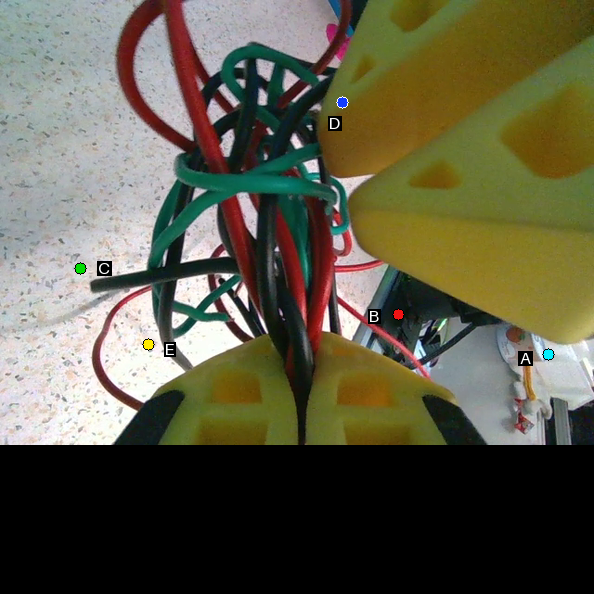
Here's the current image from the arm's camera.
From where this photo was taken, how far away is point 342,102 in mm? 63 mm.
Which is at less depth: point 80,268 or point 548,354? Point 80,268.
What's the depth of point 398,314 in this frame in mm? 449 mm.
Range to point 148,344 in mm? 232 mm.
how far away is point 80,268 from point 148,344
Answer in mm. 64 mm.
